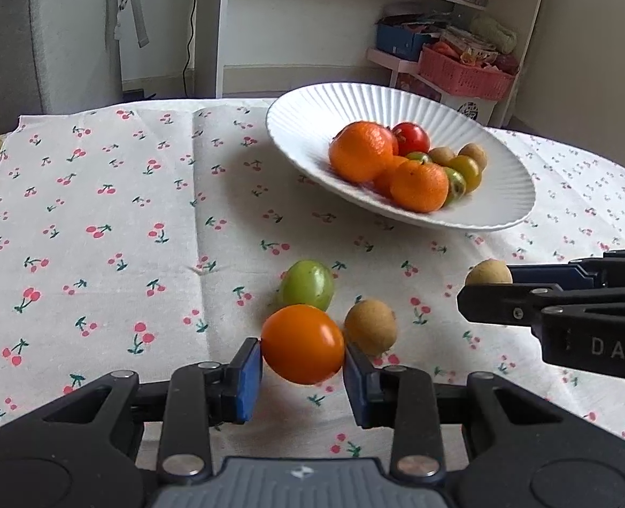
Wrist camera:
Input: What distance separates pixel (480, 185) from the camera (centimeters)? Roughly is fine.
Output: 29 centimeters
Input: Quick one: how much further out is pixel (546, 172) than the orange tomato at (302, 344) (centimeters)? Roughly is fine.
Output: 26 centimeters
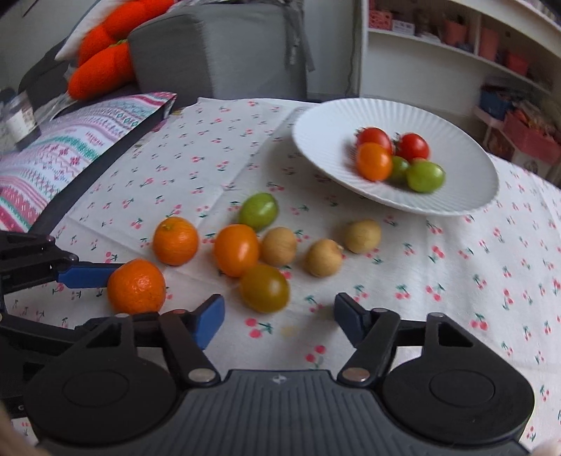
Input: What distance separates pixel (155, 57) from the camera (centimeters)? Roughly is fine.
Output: 36 centimeters
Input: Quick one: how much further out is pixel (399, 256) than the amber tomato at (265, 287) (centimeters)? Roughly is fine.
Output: 3 centimeters
